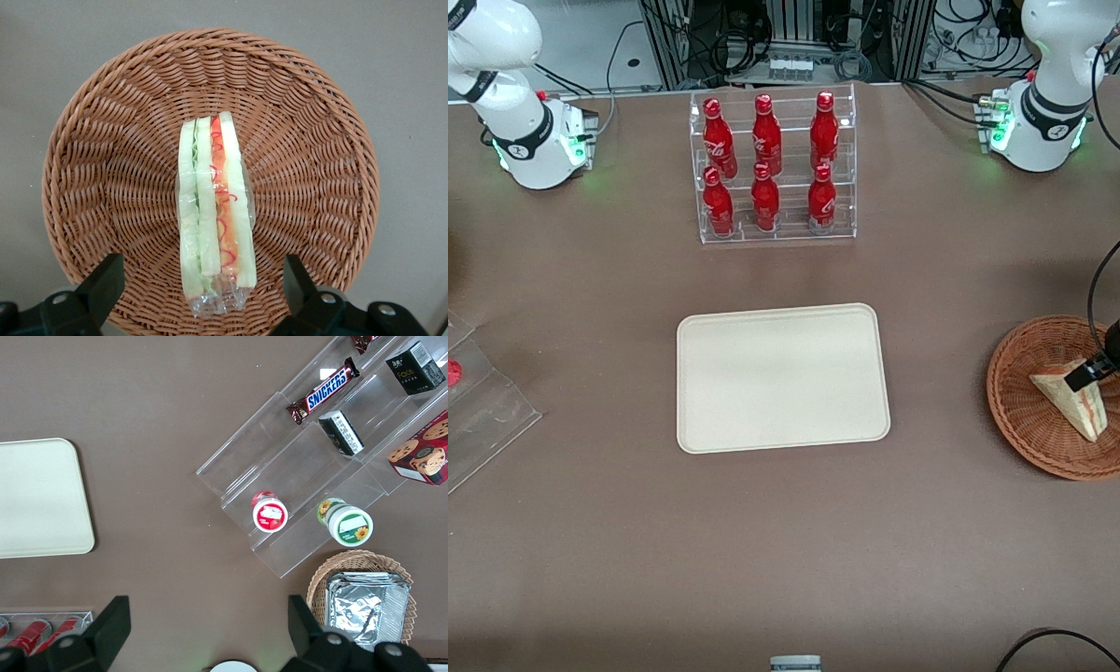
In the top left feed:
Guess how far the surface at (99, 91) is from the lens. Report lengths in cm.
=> 21.9 centimeters
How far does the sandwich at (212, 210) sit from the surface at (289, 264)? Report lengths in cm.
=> 6.9 centimeters
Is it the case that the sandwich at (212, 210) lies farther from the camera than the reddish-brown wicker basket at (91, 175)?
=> No
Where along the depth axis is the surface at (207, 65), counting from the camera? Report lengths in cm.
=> 23.7 centimeters
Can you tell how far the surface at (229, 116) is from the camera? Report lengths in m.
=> 0.234 meters
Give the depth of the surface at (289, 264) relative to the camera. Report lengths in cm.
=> 13.3 centimeters
